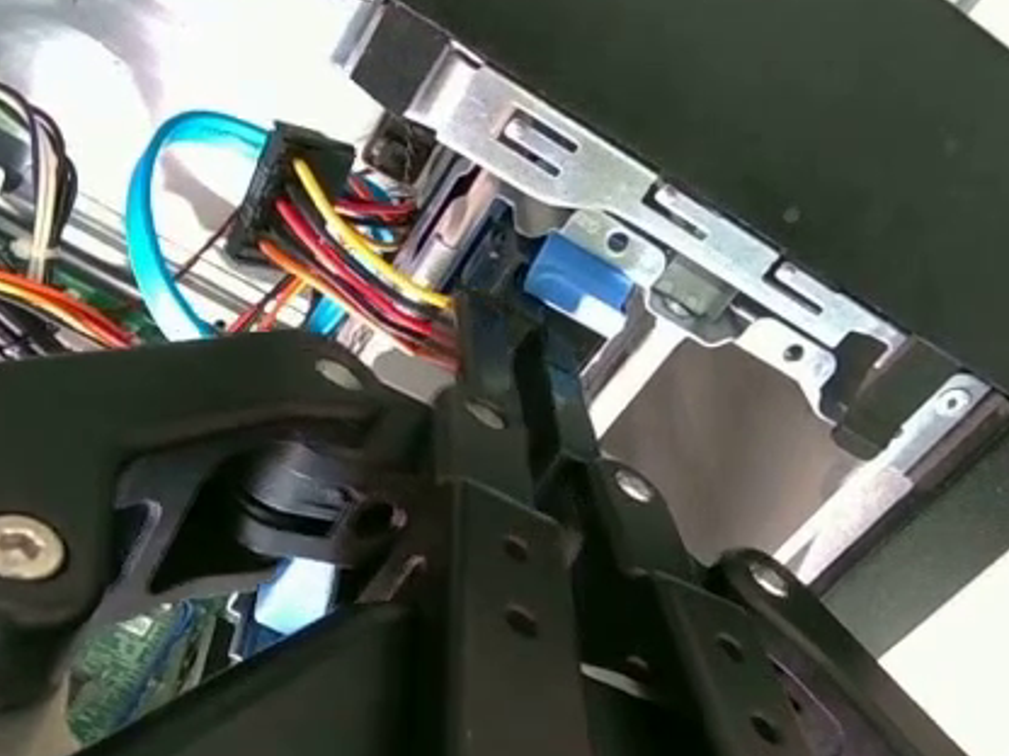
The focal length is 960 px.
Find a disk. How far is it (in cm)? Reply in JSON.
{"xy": [576, 275], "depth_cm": 15.1}
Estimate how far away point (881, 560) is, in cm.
16.0
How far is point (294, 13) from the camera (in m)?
0.125
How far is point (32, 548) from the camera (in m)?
0.072
